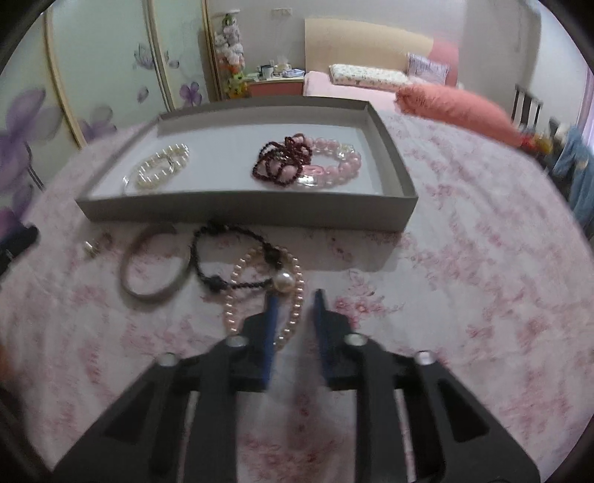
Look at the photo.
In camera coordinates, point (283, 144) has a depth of 0.214 metres.
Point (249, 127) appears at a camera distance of 0.275 metres.
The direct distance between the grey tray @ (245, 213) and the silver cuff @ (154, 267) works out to 0.082 metres.
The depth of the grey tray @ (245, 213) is 0.156 metres.
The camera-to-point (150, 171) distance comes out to 0.227 metres.
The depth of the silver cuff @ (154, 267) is 0.148 metres.
